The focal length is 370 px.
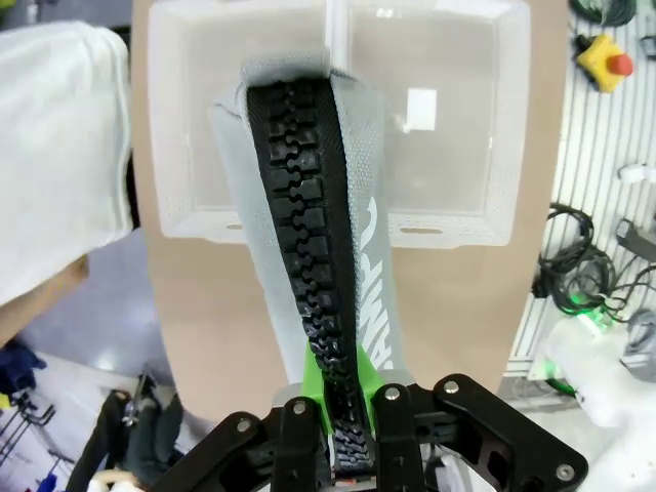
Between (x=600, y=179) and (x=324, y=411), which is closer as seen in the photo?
(x=324, y=411)

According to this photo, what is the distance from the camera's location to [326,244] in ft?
0.341

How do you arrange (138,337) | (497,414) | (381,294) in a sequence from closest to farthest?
(497,414) → (381,294) → (138,337)

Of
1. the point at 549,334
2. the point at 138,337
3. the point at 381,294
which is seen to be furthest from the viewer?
the point at 138,337

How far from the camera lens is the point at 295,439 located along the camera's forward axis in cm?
9.5

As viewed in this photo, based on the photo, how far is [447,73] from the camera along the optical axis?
40.4 centimetres

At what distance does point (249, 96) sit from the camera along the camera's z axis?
4.02 inches

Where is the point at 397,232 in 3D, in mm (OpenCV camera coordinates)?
(91, -26, 438)

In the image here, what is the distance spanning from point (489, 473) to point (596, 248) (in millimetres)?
688

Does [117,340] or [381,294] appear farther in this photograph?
[117,340]

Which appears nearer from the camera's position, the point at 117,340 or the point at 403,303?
the point at 403,303

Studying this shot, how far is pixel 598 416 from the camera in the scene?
430 mm

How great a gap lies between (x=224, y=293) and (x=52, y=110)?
347 mm

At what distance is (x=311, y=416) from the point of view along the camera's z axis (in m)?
0.105

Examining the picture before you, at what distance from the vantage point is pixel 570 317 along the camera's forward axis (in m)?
0.597

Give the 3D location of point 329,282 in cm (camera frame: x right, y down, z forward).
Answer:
(0.2, 0.8, 10.8)

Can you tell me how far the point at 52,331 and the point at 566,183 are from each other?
2.085 meters

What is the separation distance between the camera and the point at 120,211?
49.2 centimetres

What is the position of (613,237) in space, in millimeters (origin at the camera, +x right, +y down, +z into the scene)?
(565, -33, 563)

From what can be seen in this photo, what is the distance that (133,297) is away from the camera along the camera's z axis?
1.397 m

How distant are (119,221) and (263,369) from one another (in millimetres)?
320

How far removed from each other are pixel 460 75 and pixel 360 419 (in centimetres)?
42.7

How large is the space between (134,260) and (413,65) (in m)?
1.282
